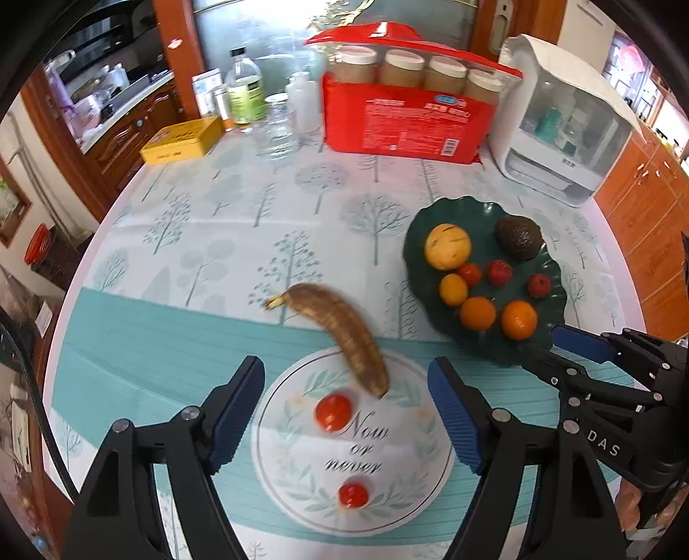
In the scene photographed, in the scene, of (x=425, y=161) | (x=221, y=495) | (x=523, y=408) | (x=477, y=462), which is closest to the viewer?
(x=477, y=462)

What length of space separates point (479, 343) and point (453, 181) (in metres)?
0.287

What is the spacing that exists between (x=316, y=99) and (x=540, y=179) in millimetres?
470

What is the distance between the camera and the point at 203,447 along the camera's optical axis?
0.062 m

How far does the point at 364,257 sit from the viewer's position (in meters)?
0.322

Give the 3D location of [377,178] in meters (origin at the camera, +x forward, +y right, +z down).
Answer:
(0.392, 0.054, -0.179)

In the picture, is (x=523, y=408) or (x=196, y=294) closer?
(x=523, y=408)

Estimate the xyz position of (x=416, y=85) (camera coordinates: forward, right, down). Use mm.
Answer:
(290, 107, -302)

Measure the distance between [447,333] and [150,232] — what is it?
45.7cm

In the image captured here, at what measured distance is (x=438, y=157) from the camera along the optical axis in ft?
1.360

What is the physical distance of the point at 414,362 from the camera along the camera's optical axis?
0.865ft

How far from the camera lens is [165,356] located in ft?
0.848

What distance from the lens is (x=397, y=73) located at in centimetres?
27.2

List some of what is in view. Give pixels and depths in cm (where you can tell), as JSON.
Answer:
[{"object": "red tomato", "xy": [333, 412], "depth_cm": 21.9}, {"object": "avocado", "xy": [518, 237], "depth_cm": 28.4}, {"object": "yellow fruit", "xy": [446, 247], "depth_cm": 27.1}, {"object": "dark green plate", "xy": [555, 275], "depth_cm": 28.5}, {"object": "brown banana", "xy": [339, 333], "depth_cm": 24.7}, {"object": "white appliance", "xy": [565, 125]}]

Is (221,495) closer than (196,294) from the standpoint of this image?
Yes

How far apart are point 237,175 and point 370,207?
238 mm

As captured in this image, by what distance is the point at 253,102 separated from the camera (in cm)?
41.6

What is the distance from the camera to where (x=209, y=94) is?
1.362 feet
